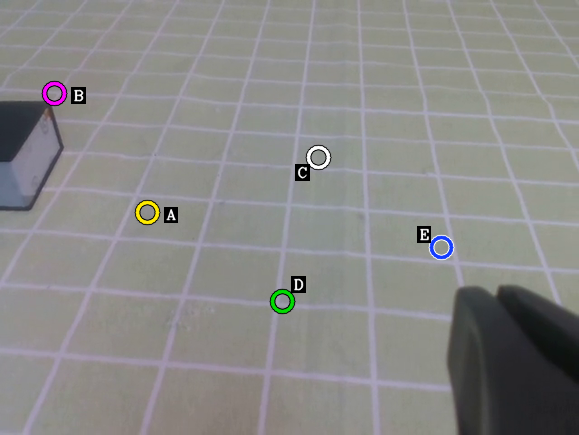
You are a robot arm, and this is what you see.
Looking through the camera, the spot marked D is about 286 millimeters away.
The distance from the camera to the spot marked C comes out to 387 millimeters.
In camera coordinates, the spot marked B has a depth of 448 millimeters.
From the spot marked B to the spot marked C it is 227 millimeters.
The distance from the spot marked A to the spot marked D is 110 millimeters.
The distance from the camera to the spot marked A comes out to 339 millimeters.
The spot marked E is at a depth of 318 millimeters.
